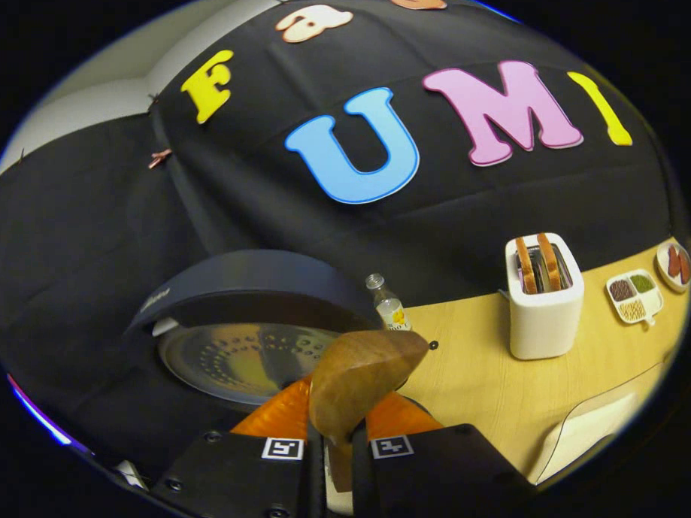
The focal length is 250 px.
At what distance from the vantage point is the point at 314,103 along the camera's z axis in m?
0.55

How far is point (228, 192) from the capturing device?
0.69 m

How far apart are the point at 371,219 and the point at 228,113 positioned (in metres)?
0.62

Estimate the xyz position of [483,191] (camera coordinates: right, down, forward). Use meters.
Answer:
(0.331, -0.185, 0.491)

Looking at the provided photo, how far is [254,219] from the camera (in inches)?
28.42

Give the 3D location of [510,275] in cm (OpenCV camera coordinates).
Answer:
(28.3, 2.9, 34.4)

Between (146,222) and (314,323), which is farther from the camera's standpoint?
(146,222)

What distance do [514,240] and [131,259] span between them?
4.442 feet

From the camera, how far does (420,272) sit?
722 mm

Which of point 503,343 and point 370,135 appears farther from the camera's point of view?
point 370,135

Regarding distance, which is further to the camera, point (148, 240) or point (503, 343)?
point (148, 240)

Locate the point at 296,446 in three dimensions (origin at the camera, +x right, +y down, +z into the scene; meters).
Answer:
(-0.016, 0.073, 0.057)

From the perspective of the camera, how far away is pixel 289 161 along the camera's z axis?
64.2 centimetres

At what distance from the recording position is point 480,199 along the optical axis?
0.51m

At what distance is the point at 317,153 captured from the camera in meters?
0.59

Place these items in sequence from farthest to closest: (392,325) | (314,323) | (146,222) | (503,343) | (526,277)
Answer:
(146,222) > (392,325) > (503,343) > (526,277) > (314,323)

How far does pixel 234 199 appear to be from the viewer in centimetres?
69.8

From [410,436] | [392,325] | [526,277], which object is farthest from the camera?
[392,325]

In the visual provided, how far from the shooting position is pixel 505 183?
0.46 meters

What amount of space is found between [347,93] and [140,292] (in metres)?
1.19

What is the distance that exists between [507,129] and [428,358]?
63.0 cm

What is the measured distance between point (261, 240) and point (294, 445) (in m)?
0.75

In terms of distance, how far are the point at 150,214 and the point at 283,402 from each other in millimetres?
1013
